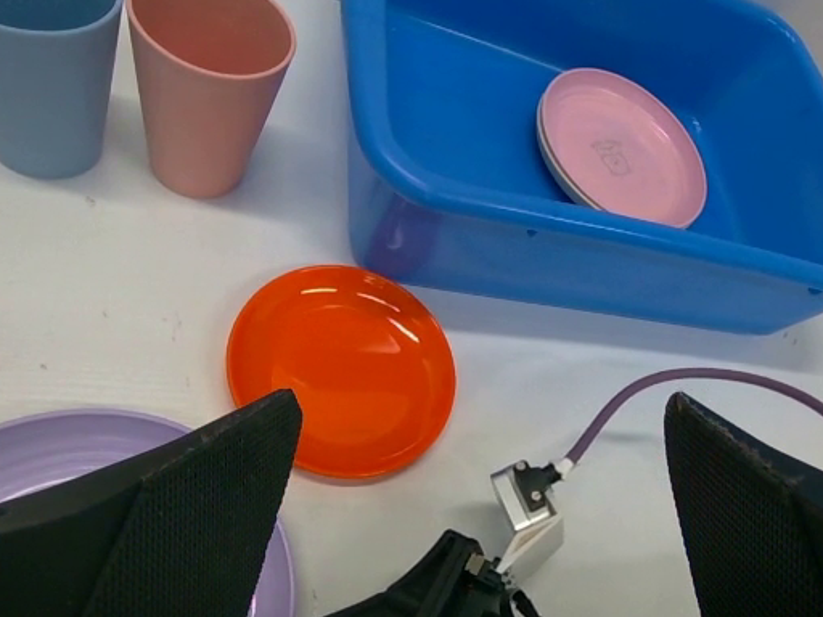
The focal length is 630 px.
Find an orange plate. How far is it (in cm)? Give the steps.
Position in the image: (333, 333)
Edge pixels: (262, 287), (425, 451)
Apparent size = sqrt((425 - 262)^2 + (451 - 287)^2) = 231 px
Real size ≈ 15.1 cm
Depth = focal length * real size / apparent size = 630 * 15.1 / 231 = 41.2 cm
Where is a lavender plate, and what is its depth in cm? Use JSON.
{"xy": [37, 452], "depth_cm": 32.2}
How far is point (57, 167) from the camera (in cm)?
38.4
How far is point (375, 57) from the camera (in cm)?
36.7
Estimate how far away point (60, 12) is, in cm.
35.4
